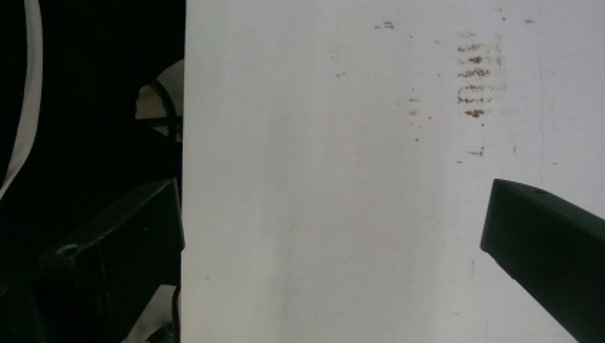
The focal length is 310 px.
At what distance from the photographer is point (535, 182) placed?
10.41 inches

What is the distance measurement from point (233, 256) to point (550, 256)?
8.09 inches

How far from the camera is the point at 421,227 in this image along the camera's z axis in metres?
0.25

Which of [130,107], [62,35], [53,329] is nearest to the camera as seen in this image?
[53,329]

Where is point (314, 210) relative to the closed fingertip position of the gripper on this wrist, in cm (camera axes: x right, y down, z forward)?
(0.1, 2.5, 13.3)

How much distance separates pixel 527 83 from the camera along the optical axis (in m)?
0.26

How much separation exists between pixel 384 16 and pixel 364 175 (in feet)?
0.43

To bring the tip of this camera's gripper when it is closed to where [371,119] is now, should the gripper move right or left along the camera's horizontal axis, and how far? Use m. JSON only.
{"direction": "right", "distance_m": 0.048}

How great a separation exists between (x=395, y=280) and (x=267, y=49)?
0.695 feet

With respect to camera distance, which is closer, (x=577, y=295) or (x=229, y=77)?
(x=577, y=295)

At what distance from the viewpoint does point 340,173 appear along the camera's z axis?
0.25m

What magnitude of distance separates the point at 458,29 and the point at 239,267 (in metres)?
0.27

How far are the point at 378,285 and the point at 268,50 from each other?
0.677 ft

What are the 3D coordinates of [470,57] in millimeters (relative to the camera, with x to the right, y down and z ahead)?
(142, -95, 260)

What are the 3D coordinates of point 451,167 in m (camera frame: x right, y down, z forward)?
(0.124, -0.003, 0.257)

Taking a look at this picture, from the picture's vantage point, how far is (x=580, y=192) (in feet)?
0.88

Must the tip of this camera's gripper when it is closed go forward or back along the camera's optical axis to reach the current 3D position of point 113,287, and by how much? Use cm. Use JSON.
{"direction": "back", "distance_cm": 4.9}

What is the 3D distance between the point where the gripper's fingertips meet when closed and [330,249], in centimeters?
14.6

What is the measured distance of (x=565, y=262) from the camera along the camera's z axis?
2.74 inches

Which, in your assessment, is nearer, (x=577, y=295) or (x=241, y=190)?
(x=577, y=295)

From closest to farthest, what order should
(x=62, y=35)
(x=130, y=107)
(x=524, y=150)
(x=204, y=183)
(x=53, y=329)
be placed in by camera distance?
(x=53, y=329)
(x=204, y=183)
(x=524, y=150)
(x=62, y=35)
(x=130, y=107)

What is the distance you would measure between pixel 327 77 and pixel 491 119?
14.4cm

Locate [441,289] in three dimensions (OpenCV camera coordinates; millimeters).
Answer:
(115, 98, 255)

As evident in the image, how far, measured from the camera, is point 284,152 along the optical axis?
24.4 cm

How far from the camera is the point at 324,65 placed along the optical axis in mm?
247

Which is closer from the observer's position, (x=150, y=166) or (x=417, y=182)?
(x=417, y=182)

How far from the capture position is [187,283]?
0.24 metres
